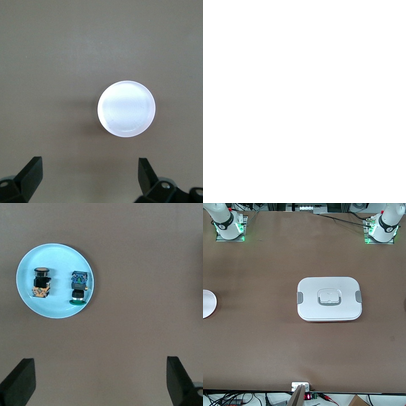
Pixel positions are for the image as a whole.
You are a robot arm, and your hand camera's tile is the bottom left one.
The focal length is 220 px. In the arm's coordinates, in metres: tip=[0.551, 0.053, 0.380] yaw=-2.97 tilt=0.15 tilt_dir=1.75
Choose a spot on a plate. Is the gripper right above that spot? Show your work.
Plate: at (57, 255)
Where the gripper would land: (111, 265)
Offset right in the picture: about -0.129 m
Offset up in the picture: about 0.026 m
Picture right, in the arm's axes = (cos(yaw), sin(yaw)) = (cos(-2.97), sin(-2.97)) = (-0.985, -0.171)
Picture up, in the arm's axes = (-sin(yaw), cos(yaw)) = (0.171, -0.985)
Move = offset right * picture right + offset up * picture up = -0.129 * (-0.985, -0.171) + 0.026 * (0.171, -0.985) = (0.132, -0.004) m
Target = tip + move = (0.551, 0.053) + (0.132, -0.004) = (0.683, 0.049) m
Length of the move = sqrt(0.132^2 + (-0.004)^2) = 0.132 m
Lined up (within 0.02 m)? 0.132 >= 0.02, so no
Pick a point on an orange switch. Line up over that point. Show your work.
Orange switch: at (41, 283)
Where the gripper would land: (111, 265)
Offset right in the picture: about -0.163 m
Offset up in the picture: about -0.034 m
Picture right, in the arm's axes = (cos(yaw), sin(yaw)) = (cos(-2.97), sin(-2.97)) = (-0.985, -0.171)
Picture up, in the arm's axes = (-sin(yaw), cos(yaw)) = (0.171, -0.985)
Move = offset right * picture right + offset up * picture up = -0.163 * (-0.985, -0.171) + (-0.034) * (0.171, -0.985) = (0.155, 0.061) m
Target = tip + move = (0.551, 0.053) + (0.155, 0.061) = (0.706, 0.114) m
Length of the move = sqrt(0.155^2 + 0.061^2) = 0.167 m
Lined up before moving (within 0.02 m)? 0.167 >= 0.02, so no
